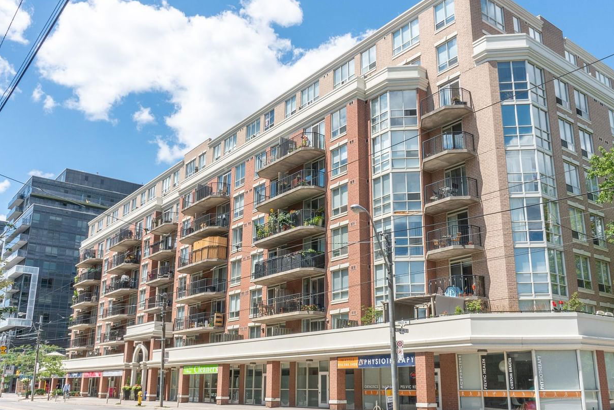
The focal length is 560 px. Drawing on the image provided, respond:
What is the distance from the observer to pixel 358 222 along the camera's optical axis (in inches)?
1409

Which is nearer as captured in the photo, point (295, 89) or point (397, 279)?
point (397, 279)

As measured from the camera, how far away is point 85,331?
77.4m

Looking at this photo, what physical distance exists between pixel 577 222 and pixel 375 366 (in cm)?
1508

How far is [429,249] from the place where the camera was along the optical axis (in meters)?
33.0

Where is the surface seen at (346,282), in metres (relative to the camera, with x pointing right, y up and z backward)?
(2.57, -4.99, -35.70)

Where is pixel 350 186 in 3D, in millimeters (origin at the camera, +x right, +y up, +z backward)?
(2884, 1246, -36811)

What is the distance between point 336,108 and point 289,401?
20.4 meters

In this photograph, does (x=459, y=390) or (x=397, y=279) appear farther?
(x=397, y=279)

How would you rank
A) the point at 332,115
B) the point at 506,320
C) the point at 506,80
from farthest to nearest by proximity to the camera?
the point at 332,115 → the point at 506,80 → the point at 506,320

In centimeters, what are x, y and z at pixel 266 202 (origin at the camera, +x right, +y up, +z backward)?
(-301, 15, -4239)

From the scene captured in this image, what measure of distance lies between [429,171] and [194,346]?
24.6m

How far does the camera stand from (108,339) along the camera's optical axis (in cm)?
6684

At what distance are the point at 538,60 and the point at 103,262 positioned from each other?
2381 inches

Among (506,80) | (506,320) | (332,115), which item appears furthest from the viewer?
(332,115)

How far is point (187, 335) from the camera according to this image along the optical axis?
171ft

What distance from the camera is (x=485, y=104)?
32.1 metres

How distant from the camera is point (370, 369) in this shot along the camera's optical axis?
33113mm

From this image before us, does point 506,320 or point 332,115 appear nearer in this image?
point 506,320

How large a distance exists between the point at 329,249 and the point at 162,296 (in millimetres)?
22687

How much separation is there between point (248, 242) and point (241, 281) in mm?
3240

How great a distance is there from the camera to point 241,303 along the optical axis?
45.3 metres

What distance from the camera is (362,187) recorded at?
36.3m
